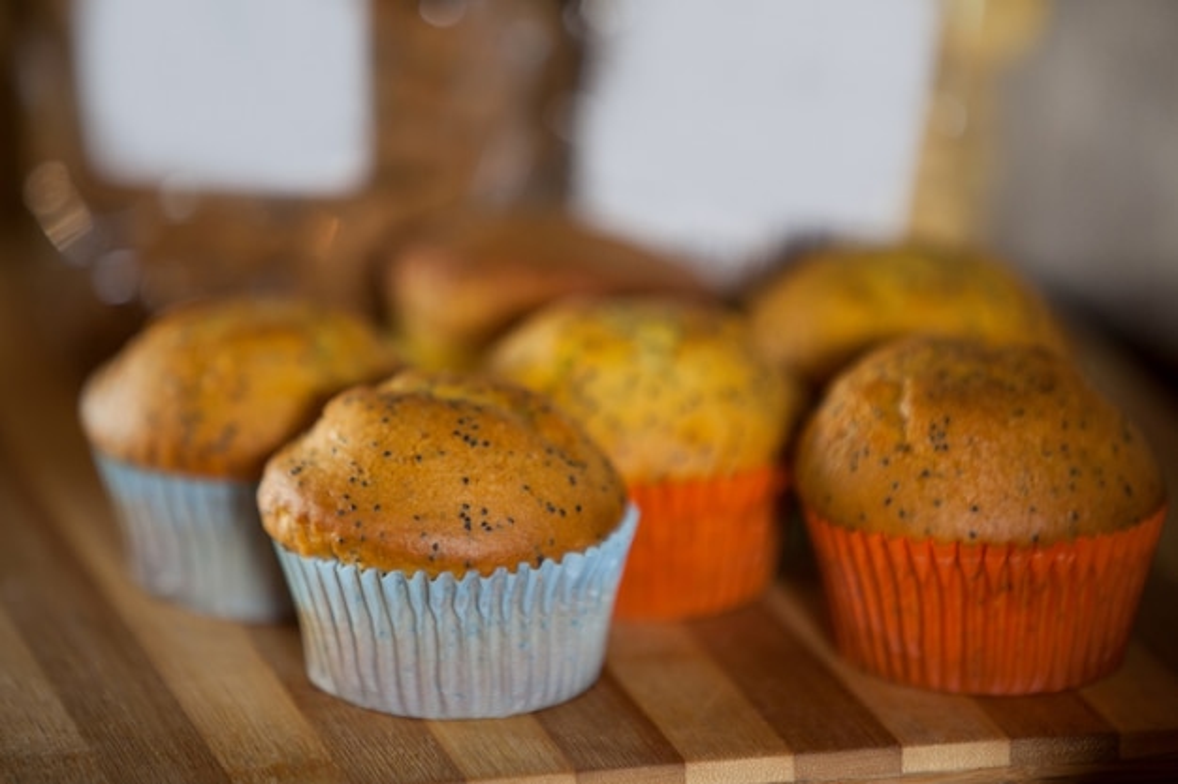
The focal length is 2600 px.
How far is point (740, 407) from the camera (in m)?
0.546
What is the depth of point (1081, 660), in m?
0.510
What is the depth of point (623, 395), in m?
0.544
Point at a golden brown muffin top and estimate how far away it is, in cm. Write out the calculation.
Location: (439, 480)
Edges: (262, 480), (620, 480)
Size in pixels = 620 - 262 = 358 px
Physical size ≈ 6.8 cm
Distance from the camera = focal length · physical size / size in pixels = 2600 · 6.8 / 358 = 49.4 cm
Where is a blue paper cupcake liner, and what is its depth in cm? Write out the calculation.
Location: (460, 630)
Edges: (305, 642), (606, 623)
Size in pixels = √((606 - 305)² + (642 - 623)²) = 302 px
Physical size ≈ 5.8 cm
Distance from the camera = focal length · physical size / size in pixels = 2600 · 5.8 / 302 = 49.9 cm
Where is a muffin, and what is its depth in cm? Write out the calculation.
Location: (450, 548)
Edges: (288, 446), (604, 645)
Size in pixels = √((604 - 288)² + (645 - 446)²) = 373 px
Physical size ≈ 7.1 cm
Distance from the camera = focal length · physical size / size in pixels = 2600 · 7.1 / 373 = 49.5 cm
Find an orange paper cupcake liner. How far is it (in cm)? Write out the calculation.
Location: (983, 608)
Edges: (828, 604), (1133, 608)
Size in pixels = √((1133 - 828)² + (608 - 604)²) = 305 px
Physical size ≈ 5.9 cm
Distance from the camera = focal length · physical size / size in pixels = 2600 · 5.9 / 305 = 50.3 cm
